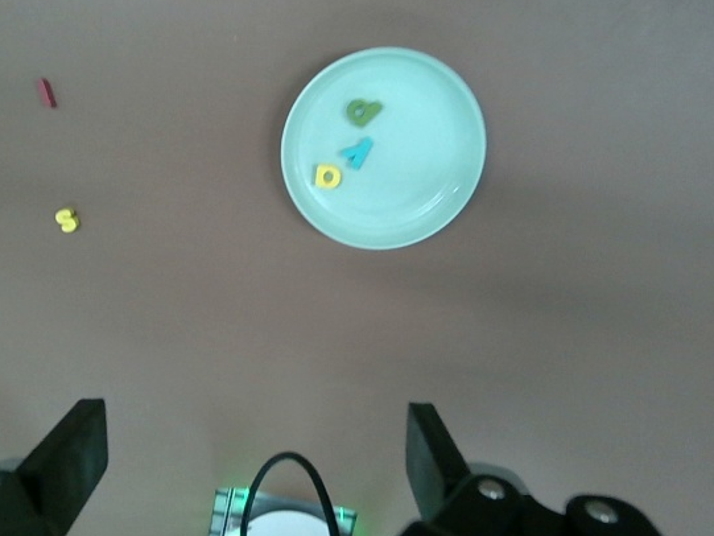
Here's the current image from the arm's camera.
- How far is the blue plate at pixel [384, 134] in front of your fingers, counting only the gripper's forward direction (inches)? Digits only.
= 14.3
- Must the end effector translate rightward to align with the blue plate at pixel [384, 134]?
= yes
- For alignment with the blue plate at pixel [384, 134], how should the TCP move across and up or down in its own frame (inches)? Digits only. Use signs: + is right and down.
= (4.1, -4.4)
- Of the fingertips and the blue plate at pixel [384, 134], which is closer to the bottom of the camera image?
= the fingertips
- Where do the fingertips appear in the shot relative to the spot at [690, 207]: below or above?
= below
